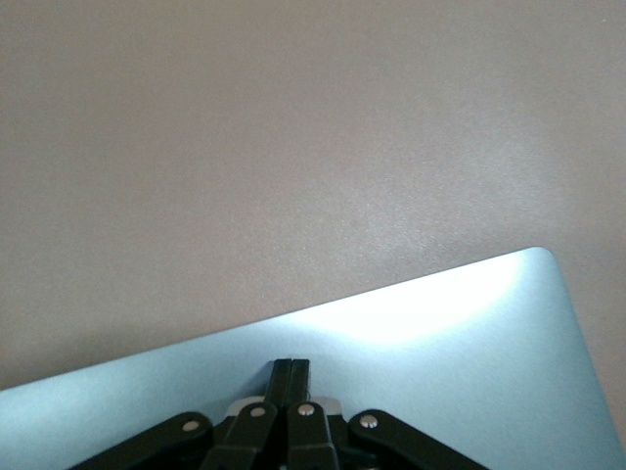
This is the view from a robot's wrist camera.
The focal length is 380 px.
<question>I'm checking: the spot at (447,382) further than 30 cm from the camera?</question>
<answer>no</answer>
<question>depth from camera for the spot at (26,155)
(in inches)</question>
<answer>7.0 in</answer>
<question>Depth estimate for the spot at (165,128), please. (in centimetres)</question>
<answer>18.7 cm</answer>
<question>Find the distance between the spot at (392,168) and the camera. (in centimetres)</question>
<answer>19.4 cm</answer>
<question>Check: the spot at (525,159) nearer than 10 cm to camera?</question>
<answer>no</answer>
